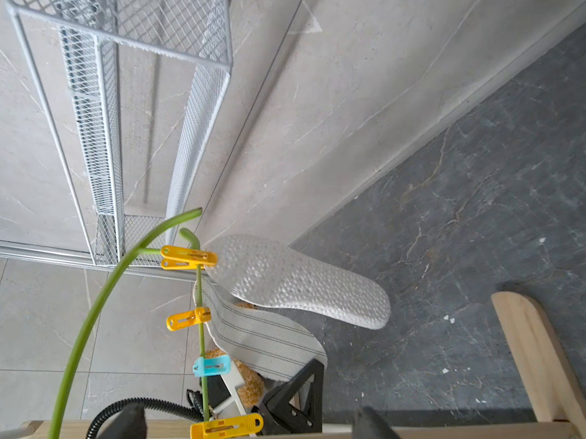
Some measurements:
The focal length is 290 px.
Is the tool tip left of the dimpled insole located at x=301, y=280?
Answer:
Yes.
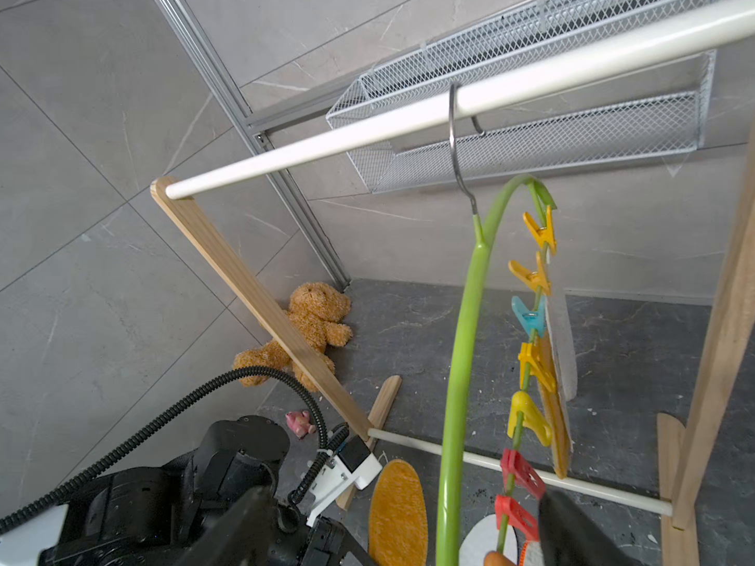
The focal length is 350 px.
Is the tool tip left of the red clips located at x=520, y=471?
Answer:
Yes.
